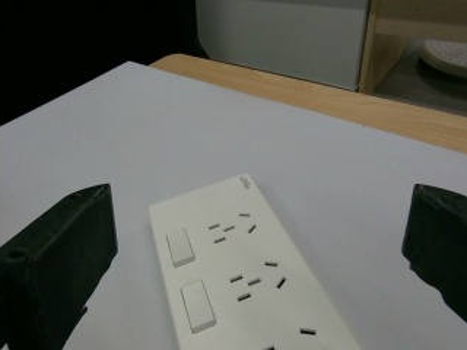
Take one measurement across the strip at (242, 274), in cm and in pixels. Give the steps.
True span ~ 8.5 cm
Endpoints: (167, 292), (305, 261)
Span in pixels = sqrt((305 - 167)**2 + (292 - 261)**2) = 141 px
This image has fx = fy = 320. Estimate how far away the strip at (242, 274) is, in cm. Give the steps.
Distance = focal length * true span / span in pixels = 320 * 8.5 / 141 = 19.3 cm
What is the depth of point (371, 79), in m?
1.452
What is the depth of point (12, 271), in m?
0.058
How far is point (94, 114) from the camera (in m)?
0.417
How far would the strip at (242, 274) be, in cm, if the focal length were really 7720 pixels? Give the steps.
Distance = focal length * true span / span in pixels = 7720 * 8.5 / 141 = 465.4 cm
